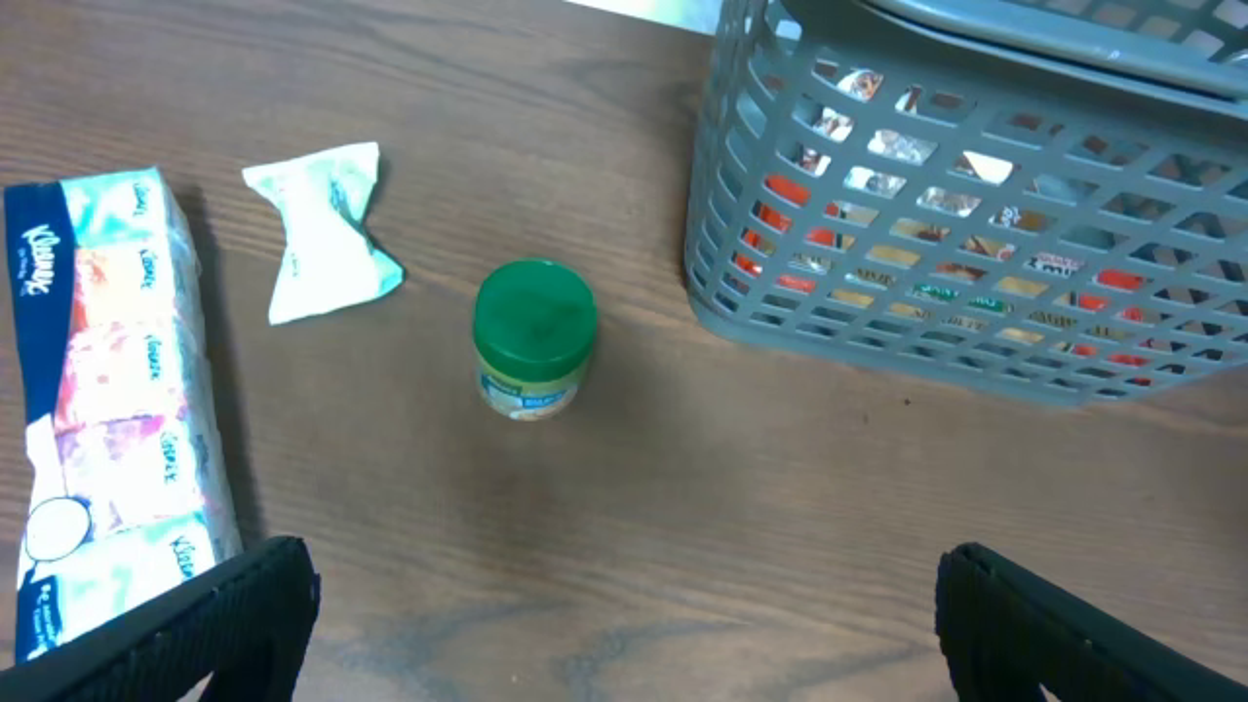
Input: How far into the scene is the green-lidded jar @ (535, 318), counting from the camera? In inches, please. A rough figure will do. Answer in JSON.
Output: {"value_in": 13}
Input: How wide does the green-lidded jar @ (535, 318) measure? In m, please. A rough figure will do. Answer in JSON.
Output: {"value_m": 0.06}
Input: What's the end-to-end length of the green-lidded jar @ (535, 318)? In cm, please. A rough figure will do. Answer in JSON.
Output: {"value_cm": 9}
